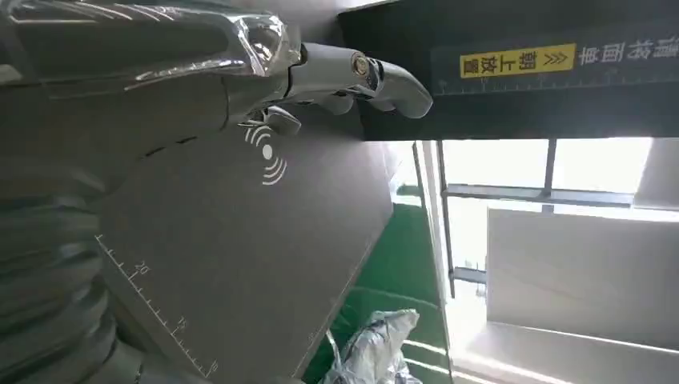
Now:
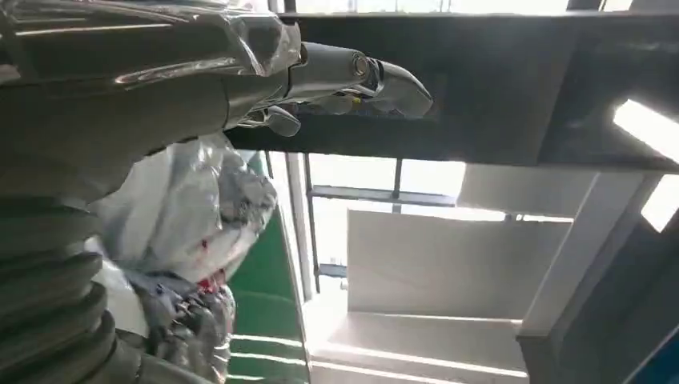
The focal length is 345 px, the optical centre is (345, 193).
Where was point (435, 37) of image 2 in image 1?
out of view
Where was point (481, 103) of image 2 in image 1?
out of view
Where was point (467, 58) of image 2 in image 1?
out of view
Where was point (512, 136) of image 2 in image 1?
out of view
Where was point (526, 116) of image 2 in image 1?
out of view
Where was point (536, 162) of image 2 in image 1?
out of view
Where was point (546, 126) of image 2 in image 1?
out of view
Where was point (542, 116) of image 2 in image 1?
out of view
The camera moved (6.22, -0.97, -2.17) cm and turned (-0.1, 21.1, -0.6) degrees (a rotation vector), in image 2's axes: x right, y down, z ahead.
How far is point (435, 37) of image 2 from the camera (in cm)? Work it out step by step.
In image 1: out of view, so can't triangulate
Depth: about 31.2 cm
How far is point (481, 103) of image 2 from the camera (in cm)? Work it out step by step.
In image 1: out of view, so can't triangulate
Depth: about 33.9 cm
